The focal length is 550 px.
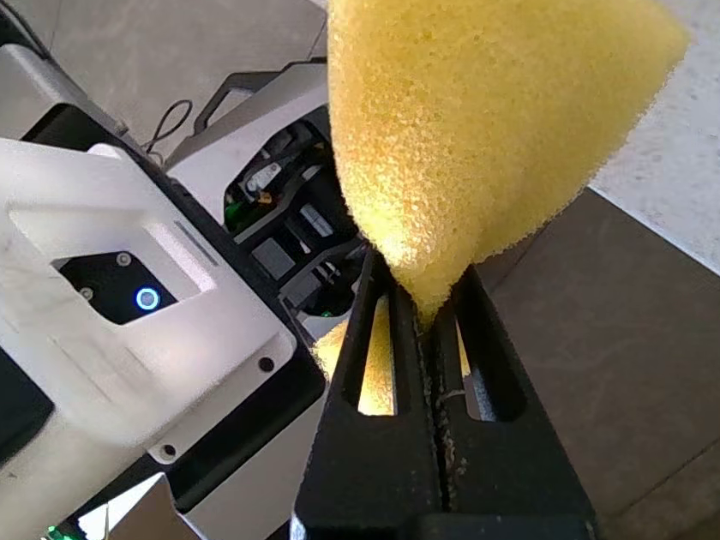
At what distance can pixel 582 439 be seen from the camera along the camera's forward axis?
133.0cm

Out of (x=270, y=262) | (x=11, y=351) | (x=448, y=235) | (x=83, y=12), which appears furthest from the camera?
(x=83, y=12)

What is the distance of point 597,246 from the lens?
117.8 cm

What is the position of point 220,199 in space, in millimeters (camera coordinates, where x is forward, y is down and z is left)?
(1180, -150, 302)

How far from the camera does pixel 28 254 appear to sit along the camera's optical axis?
19.9 cm

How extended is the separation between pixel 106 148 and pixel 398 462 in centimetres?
38.3

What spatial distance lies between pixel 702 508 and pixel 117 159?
4.947ft

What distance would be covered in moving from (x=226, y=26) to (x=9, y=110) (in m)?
1.095

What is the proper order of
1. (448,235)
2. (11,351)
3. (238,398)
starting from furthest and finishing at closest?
(238,398)
(11,351)
(448,235)

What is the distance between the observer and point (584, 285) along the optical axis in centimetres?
121.1

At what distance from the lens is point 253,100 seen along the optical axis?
1.060m

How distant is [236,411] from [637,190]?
0.302 meters

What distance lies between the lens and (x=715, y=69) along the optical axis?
23.7cm

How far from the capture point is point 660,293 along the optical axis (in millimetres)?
1170

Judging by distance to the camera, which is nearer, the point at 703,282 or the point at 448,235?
the point at 448,235

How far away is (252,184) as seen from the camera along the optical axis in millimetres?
1142

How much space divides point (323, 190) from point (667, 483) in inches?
42.48

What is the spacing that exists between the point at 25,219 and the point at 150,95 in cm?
137.7

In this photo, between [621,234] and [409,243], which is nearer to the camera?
[409,243]

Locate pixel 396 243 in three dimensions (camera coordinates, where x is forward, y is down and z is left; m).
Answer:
(0.103, -0.005, -0.007)

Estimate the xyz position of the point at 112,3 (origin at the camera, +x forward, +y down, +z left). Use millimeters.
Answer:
(1434, -697, 651)

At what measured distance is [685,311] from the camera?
3.831 ft

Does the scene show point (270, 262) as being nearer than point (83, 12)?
Yes
